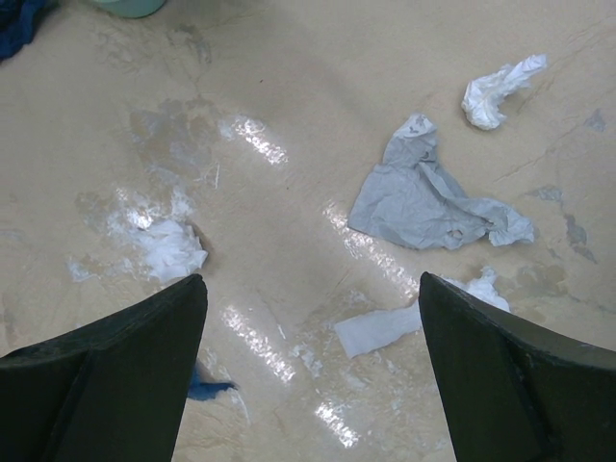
**Question:** I'd like the distance from the camera to the white strip seen at x=375, y=332.
**Answer:** about 11.3 in

**Question:** What's the z-distance of the point at x=524, y=278 from the camera?
**Answer:** about 11.5 in

**Question:** Determine the distance from the grey sheet seen at x=423, y=202 to the white strip seen at x=375, y=332.
**Answer:** about 4.2 in

**Question:** Please tell me the depth of the grey sheet seen at x=423, y=202 as seen from the camera.
**Answer:** about 11.5 in

**Question:** Distance from camera: which is greater, the point at x=61, y=229 or the point at x=531, y=403?
**Answer:** the point at x=61, y=229

